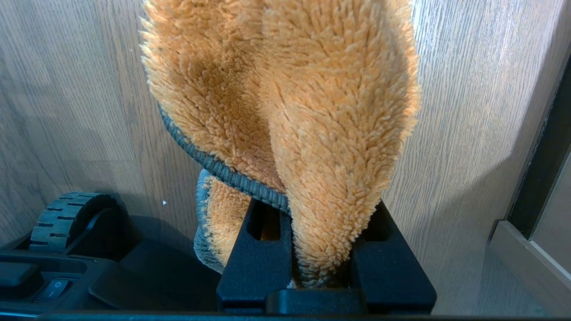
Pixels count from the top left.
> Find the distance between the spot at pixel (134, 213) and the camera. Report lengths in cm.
51.1 centimetres
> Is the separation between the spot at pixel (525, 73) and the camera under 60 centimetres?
yes
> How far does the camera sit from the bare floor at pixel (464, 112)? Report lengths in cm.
41.2 centimetres
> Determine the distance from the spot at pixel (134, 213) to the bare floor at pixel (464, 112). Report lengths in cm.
56.5 centimetres
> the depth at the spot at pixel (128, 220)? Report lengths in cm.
51.9 centimetres
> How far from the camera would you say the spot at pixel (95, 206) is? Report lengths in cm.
44.1 centimetres
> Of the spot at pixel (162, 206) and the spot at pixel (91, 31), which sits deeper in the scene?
the spot at pixel (162, 206)
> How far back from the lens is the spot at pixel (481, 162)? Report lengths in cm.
44.7 centimetres
